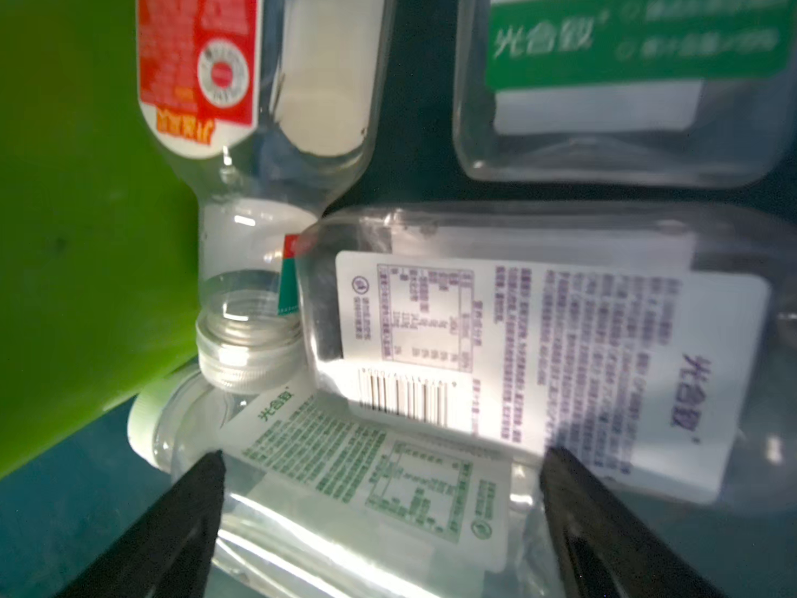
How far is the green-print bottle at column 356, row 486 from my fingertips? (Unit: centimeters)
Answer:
0.6
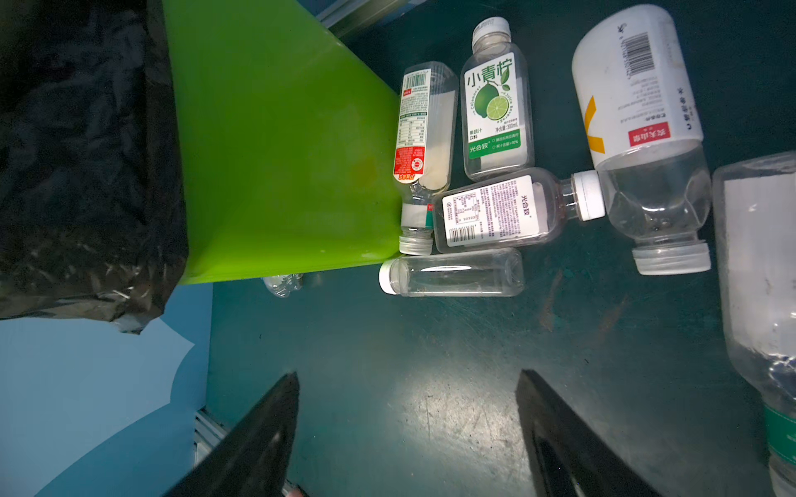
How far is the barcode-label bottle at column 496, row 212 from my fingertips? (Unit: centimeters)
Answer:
21.2
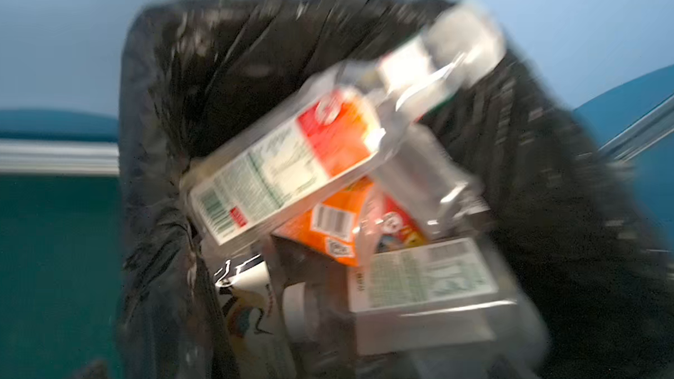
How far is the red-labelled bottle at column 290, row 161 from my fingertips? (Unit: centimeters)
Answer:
17.8
